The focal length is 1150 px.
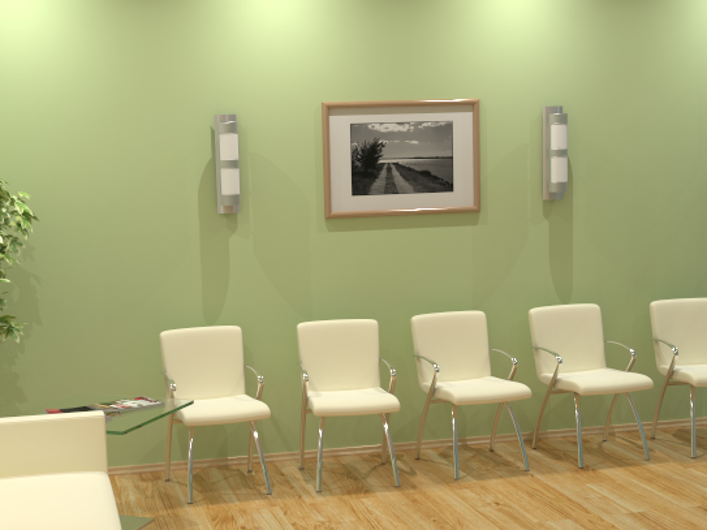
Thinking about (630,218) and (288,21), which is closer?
(288,21)

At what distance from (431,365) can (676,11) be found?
2.76 m

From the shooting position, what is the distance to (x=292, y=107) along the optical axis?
6923 mm

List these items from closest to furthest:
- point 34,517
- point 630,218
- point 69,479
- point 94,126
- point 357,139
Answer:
point 34,517, point 69,479, point 94,126, point 357,139, point 630,218

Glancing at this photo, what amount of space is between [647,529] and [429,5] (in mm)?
3326

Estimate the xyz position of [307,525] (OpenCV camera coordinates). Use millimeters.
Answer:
(-231, 1322, 5820)

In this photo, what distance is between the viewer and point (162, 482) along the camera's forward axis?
6.64 m

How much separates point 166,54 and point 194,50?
6.7 inches

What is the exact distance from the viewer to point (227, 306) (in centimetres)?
692

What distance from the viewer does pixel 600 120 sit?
7.47 m

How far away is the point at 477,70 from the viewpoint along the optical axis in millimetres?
7216

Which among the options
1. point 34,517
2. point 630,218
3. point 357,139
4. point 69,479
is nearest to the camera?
point 34,517

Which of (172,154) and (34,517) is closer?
(34,517)

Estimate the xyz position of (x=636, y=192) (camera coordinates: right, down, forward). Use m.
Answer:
(1.80, -0.46, 7.57)

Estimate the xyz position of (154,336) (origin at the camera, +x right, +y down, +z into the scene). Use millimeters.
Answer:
(-1188, 427, 6814)

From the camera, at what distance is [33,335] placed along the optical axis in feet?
21.7

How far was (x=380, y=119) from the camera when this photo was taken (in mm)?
7076

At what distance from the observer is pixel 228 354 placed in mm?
6755

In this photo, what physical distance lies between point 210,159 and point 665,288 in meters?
3.11

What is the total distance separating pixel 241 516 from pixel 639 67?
3.82 meters

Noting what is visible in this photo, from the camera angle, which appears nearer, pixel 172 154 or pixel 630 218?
pixel 172 154

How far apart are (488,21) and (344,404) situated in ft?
8.41

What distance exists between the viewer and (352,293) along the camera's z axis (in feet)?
23.4
